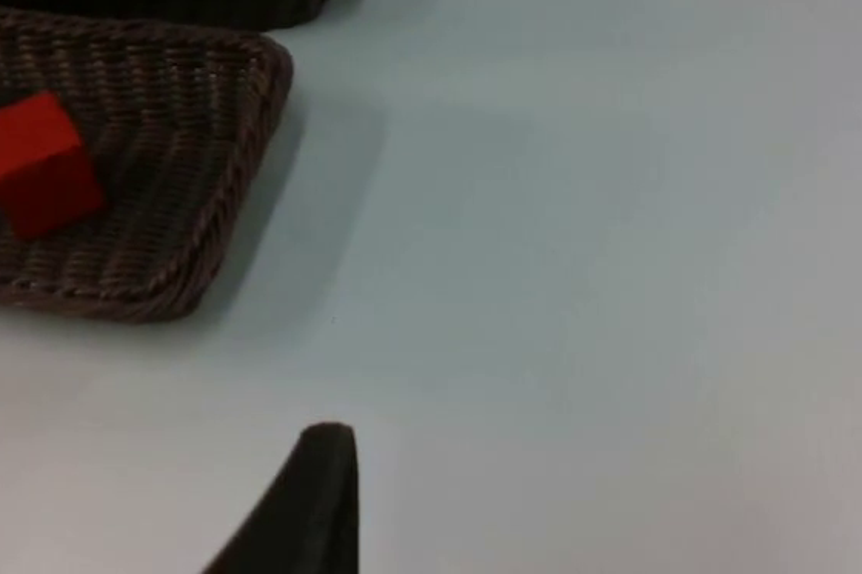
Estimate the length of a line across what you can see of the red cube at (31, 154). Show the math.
Real size ≈ 6.8 cm
Edges: (10, 106), (62, 225)
Size in pixels = √((62 - 10)² + (225 - 106)²) = 130 px
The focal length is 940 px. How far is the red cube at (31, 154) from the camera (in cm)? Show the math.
Depth = focal length · real size / size in pixels = 940 · 6.8 / 130 = 49.2 cm
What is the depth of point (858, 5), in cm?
60.8
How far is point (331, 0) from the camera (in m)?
0.651
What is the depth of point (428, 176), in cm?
53.7
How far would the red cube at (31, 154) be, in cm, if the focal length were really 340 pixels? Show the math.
Depth = focal length · real size / size in pixels = 340 · 6.8 / 130 = 17.8 cm
